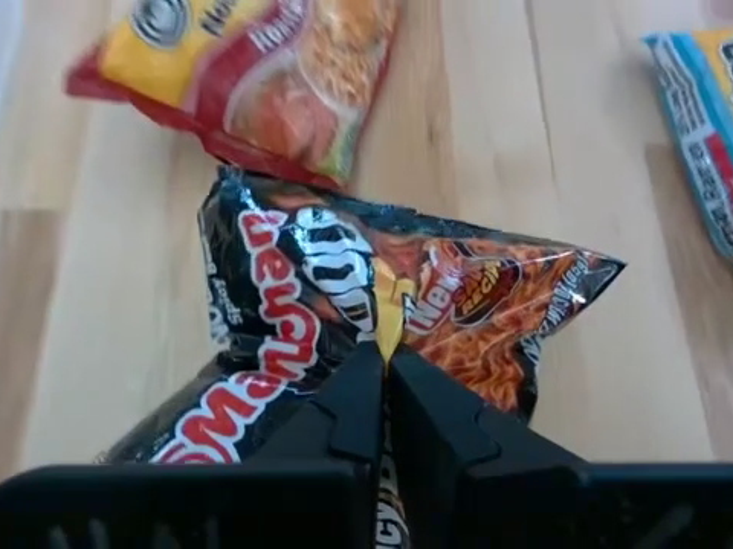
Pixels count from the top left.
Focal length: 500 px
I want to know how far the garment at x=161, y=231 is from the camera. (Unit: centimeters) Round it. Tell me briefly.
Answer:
I can't spot any garment.
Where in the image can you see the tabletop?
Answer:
x=148, y=305
